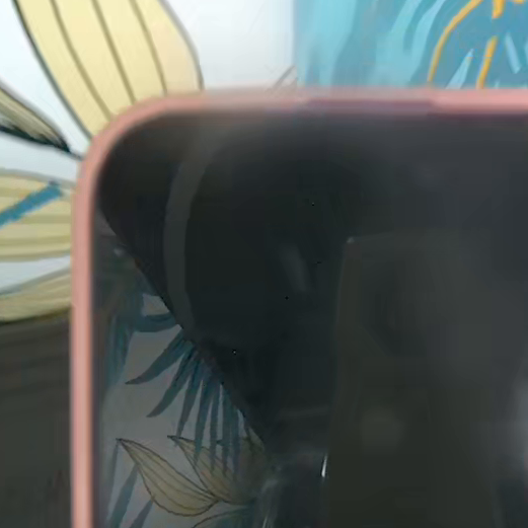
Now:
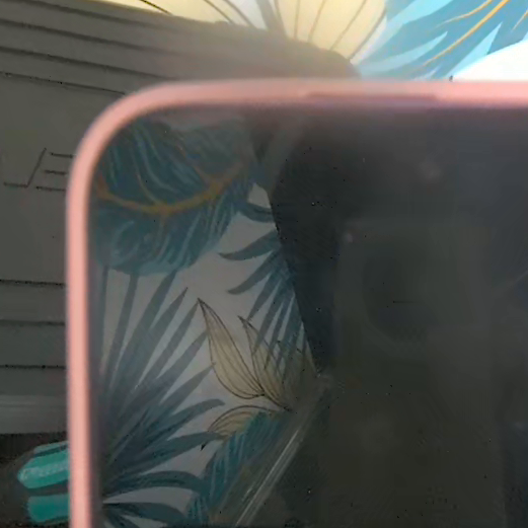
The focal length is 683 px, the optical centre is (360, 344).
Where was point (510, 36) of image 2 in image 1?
hidden
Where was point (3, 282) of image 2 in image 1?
out of view
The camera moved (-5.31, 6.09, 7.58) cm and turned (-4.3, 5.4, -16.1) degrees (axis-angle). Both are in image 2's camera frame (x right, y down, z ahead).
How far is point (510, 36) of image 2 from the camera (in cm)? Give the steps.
Match in image 1: hidden, so can't triangulate
Depth by eye ≈ 45.3 cm
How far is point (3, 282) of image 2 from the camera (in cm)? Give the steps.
Match in image 1: out of view, so can't triangulate
Depth by eye ≈ 25.9 cm
